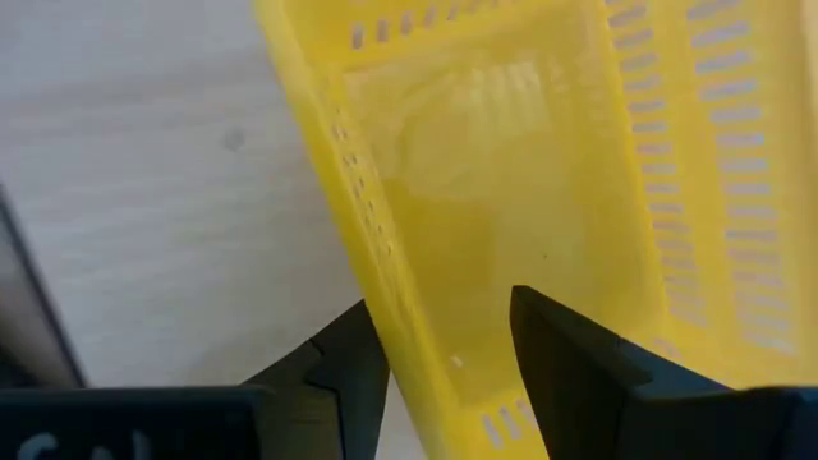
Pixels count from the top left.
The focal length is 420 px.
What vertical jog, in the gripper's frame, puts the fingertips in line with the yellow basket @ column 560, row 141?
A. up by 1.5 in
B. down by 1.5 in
A. up by 1.5 in
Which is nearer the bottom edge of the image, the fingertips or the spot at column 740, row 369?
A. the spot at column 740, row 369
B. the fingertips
A. the spot at column 740, row 369
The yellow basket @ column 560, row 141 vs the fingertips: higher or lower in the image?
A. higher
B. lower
A. higher
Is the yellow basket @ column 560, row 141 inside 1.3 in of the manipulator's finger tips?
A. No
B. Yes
A. No
